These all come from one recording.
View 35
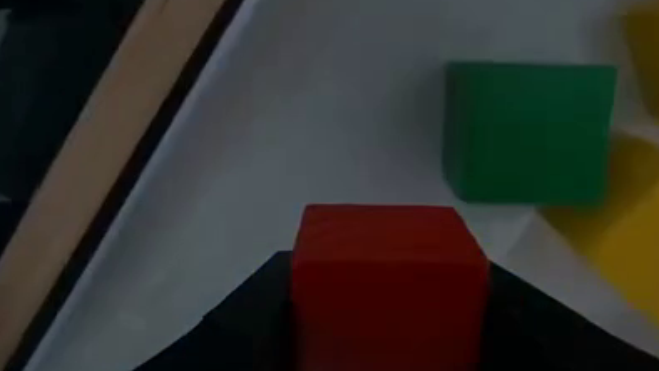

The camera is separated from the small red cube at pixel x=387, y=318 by 3.2 in.
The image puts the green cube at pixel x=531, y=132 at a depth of 4.2 in.
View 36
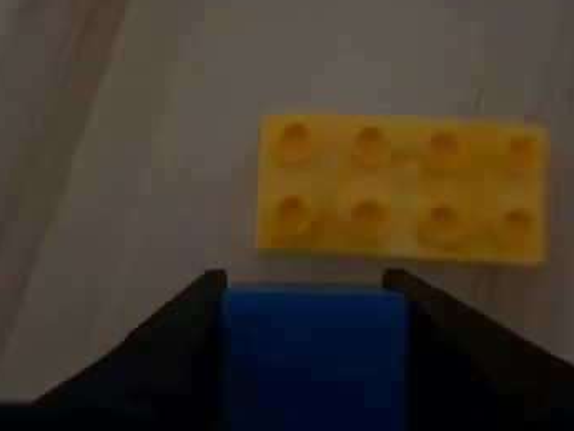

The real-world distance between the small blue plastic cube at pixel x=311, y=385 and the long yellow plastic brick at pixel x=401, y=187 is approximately 2.1 in.
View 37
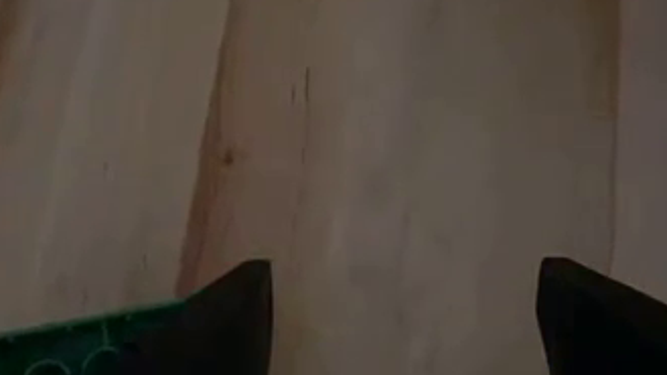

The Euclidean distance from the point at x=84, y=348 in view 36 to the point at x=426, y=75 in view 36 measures 4.5 in.
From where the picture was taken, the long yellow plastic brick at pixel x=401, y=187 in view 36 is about 4.7 in away.
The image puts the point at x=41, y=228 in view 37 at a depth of 8.3 in.
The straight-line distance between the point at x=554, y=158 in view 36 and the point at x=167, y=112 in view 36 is 4.0 in.
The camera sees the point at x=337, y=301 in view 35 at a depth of 3.2 in.
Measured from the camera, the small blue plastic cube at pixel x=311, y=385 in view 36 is 3.3 in away.
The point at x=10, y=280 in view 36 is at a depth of 5.4 in.
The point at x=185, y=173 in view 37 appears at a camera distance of 8.5 in.
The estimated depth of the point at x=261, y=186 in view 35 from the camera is 5.8 in.
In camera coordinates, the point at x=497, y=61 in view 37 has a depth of 9.0 in.
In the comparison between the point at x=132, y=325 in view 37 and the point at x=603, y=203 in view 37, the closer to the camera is the point at x=132, y=325 in view 37.
